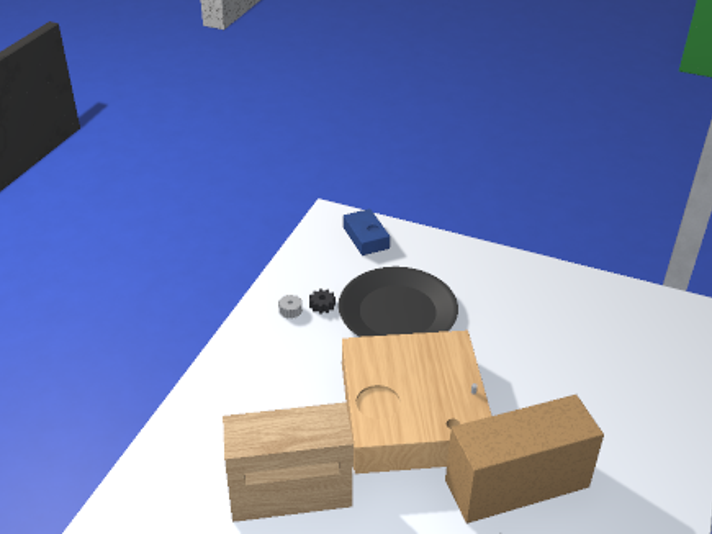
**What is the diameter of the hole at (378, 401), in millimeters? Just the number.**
53

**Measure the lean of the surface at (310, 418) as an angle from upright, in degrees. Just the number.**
90

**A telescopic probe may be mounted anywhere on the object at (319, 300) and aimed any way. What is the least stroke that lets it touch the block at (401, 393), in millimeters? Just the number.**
99

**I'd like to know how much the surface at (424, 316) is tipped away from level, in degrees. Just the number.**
1

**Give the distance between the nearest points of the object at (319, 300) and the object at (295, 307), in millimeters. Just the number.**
11

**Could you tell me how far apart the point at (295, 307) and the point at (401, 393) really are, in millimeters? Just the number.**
234

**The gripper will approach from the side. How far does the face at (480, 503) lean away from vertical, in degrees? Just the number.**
0

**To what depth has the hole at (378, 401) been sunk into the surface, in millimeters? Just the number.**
5

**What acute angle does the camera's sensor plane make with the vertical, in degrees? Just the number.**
40

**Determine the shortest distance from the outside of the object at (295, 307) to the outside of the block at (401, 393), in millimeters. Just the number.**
108

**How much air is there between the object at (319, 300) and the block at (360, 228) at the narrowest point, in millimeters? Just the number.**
105

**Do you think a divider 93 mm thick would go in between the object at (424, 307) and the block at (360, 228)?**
nope

